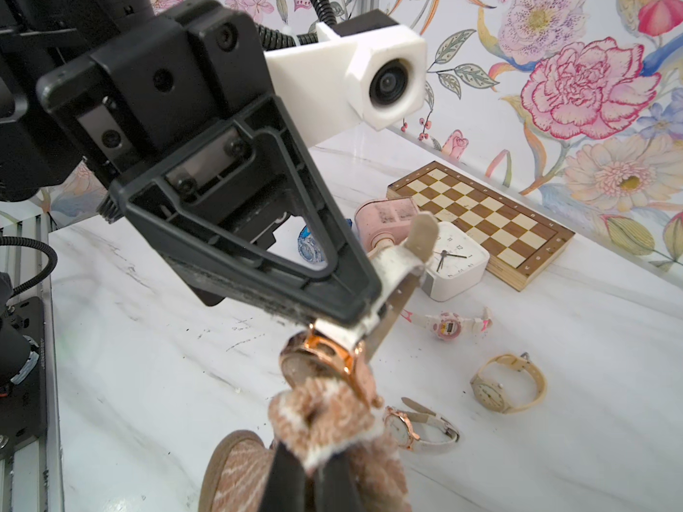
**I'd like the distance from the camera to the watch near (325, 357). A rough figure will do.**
3 in

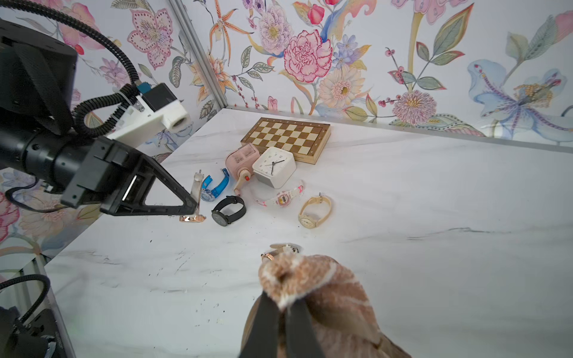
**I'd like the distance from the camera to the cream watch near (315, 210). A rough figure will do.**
16 in

